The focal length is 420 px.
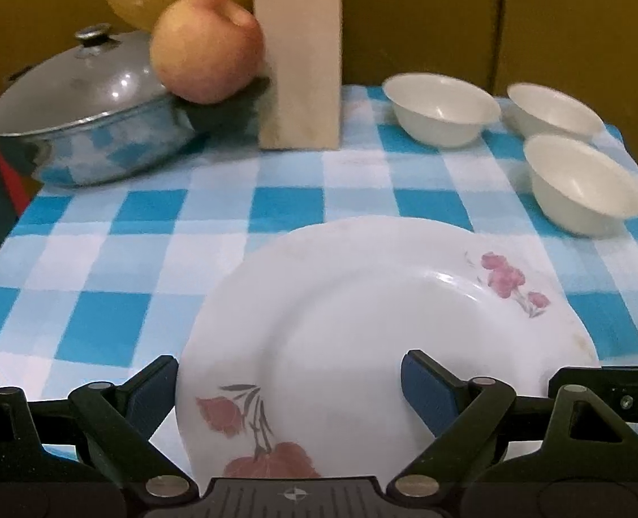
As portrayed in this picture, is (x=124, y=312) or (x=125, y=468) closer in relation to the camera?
(x=125, y=468)

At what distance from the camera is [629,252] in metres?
0.287

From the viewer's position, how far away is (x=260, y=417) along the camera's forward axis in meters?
0.138

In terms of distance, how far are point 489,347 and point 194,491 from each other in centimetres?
14.4

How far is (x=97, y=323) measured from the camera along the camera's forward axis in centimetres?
23.5

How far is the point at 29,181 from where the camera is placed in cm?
65.0

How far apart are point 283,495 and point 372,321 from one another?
0.121 meters

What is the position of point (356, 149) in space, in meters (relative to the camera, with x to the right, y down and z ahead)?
(0.034, -0.099, 0.373)

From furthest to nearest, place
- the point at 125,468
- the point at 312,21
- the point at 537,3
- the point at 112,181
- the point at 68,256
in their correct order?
the point at 537,3
the point at 112,181
the point at 312,21
the point at 68,256
the point at 125,468

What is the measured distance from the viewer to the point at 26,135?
0.833ft

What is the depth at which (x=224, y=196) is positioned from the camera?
1.060ft

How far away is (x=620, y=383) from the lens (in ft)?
0.358

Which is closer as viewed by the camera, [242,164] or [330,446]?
[330,446]

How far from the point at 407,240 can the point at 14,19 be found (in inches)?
23.46

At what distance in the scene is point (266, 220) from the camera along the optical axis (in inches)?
11.92

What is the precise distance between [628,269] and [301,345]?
279mm

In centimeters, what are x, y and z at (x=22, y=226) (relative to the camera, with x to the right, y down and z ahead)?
(-25.4, -2.9, 30.0)
